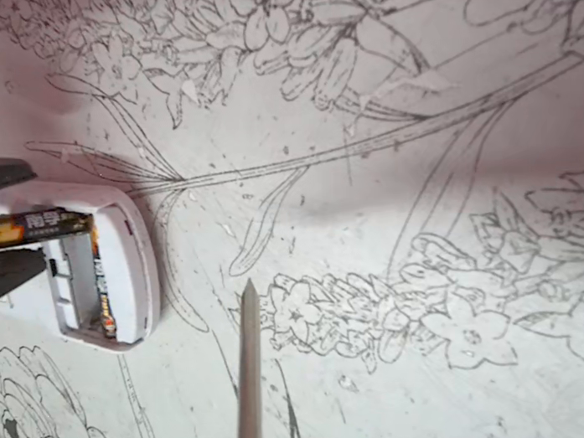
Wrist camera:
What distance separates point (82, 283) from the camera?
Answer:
~8.0 inches
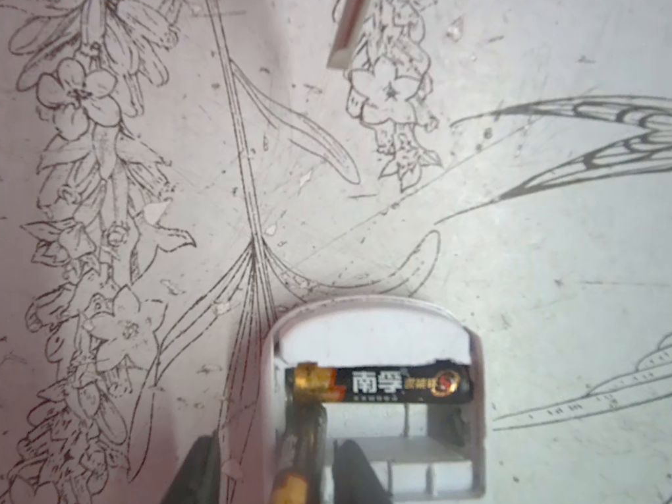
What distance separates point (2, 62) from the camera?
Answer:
~4.2 inches
